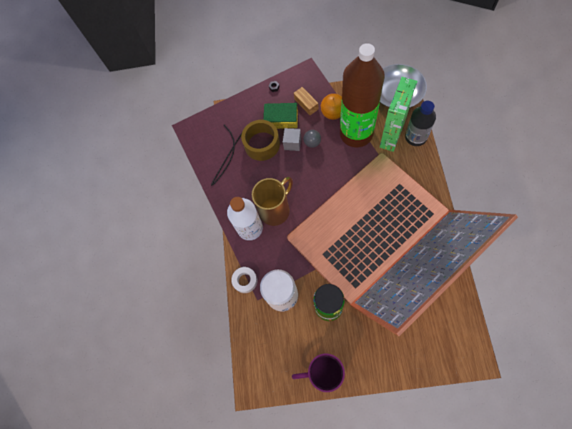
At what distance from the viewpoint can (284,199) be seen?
37.77 inches

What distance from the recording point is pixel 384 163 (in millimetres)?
1077

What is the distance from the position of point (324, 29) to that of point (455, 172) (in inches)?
39.48

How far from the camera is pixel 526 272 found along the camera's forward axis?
5.577 ft

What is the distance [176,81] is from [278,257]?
149.3 centimetres

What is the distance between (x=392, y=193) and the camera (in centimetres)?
104.6

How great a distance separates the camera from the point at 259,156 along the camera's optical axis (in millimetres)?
1104

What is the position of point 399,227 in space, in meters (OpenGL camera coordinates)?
(0.269, -0.031, -1.014)

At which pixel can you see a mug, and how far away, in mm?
(270,198), 1080 mm

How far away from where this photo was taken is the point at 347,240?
1016 millimetres

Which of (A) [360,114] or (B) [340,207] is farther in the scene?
(B) [340,207]

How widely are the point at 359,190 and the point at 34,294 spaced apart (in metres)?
1.553

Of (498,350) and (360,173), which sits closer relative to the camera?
(360,173)

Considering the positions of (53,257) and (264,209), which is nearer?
(264,209)

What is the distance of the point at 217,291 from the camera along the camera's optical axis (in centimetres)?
178.4

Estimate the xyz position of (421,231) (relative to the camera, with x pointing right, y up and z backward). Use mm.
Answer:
(320, -40, -1008)

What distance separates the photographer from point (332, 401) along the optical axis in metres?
1.600

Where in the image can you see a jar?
[329,302]

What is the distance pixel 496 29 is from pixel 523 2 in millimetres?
227
